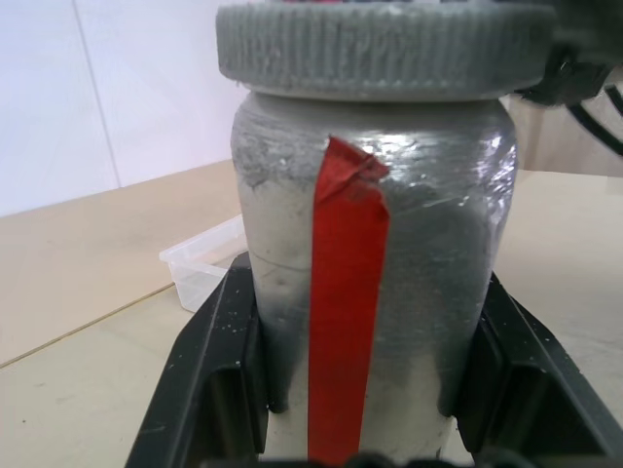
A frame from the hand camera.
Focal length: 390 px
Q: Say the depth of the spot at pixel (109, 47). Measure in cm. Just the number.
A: 58.1
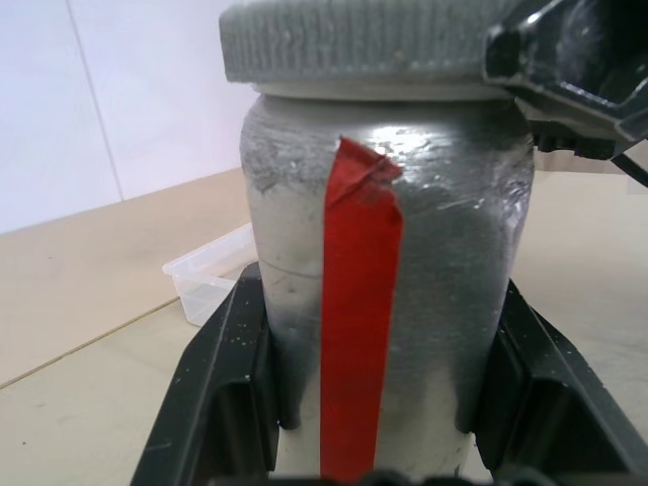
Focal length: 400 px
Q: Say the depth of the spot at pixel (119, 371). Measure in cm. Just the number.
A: 23.5
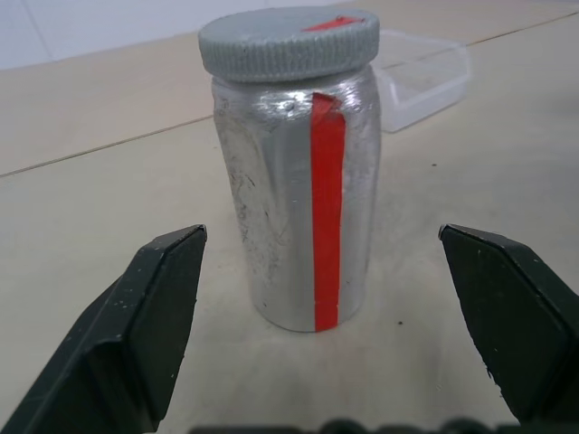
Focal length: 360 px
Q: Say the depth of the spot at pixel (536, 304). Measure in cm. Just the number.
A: 6.6
